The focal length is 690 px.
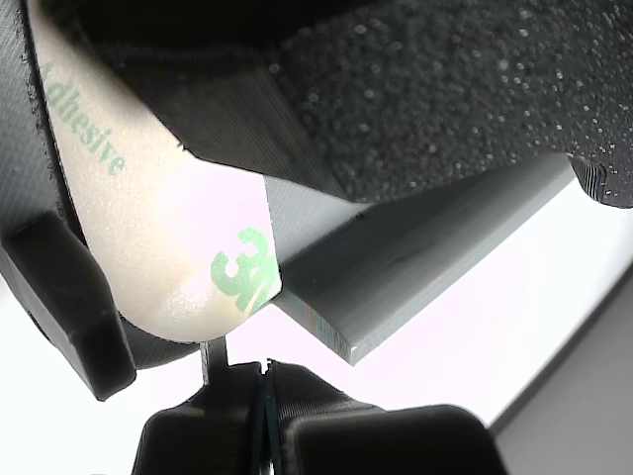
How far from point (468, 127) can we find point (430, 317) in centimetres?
28.1

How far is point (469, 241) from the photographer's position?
0.447ft

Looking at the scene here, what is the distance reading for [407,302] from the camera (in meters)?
0.125

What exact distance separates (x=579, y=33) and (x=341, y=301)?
0.077 metres

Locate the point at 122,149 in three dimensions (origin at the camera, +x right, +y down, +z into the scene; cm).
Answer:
(-2.6, -1.3, 8.4)

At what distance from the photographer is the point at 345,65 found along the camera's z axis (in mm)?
52

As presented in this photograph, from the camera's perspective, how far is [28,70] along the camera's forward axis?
68 millimetres

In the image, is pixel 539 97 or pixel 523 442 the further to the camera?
pixel 523 442

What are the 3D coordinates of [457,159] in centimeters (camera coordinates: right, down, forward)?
(1.3, -1.0, 6.9)

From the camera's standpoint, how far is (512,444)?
26.85 inches

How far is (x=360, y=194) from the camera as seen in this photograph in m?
0.072

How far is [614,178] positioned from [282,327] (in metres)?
0.171

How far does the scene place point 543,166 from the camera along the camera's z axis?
15.5 centimetres

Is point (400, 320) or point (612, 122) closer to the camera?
point (612, 122)

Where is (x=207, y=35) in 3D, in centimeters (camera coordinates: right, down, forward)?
(-1.0, -1.8, 5.3)

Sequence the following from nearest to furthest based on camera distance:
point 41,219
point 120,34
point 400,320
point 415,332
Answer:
point 120,34
point 41,219
point 400,320
point 415,332

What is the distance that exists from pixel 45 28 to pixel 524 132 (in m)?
0.053

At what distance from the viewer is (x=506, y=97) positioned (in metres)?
0.060

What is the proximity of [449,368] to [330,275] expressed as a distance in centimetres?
29.9

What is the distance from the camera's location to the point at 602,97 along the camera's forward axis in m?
0.063

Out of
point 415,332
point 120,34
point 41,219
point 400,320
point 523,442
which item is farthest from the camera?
point 523,442

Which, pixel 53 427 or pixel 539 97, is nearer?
pixel 539 97
